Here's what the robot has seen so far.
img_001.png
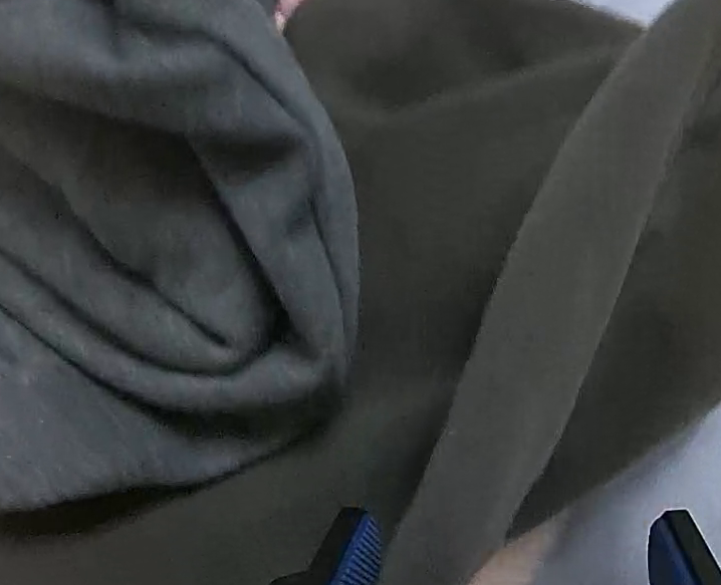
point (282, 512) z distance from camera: 12.8 centimeters.
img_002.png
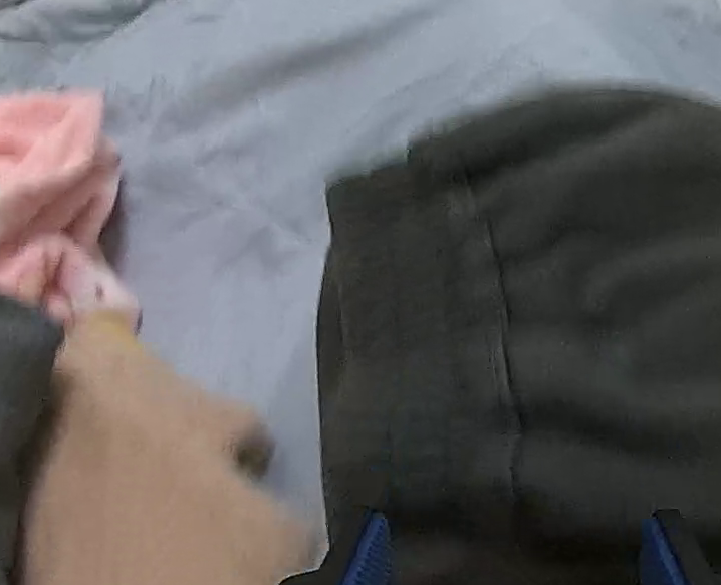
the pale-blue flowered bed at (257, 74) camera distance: 38.2 centimeters.
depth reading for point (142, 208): 37.9 centimeters.
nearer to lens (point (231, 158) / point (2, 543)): Point (2, 543).
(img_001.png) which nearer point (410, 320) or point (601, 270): Point (601, 270).
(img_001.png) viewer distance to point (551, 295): 10.4 centimeters.
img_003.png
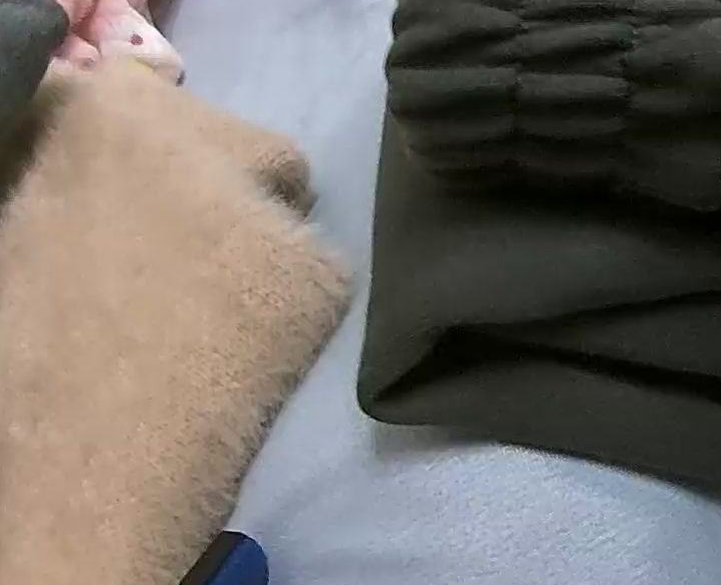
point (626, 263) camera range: 7.8 centimeters.
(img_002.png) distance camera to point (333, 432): 14.8 centimeters.
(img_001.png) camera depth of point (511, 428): 10.3 centimeters.
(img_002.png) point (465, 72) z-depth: 31.3 centimeters.
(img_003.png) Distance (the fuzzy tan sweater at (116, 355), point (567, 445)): 10.0 centimeters.
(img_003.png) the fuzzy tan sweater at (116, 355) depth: 13.5 centimeters.
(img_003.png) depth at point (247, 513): 12.4 centimeters.
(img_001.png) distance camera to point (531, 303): 10.6 centimeters.
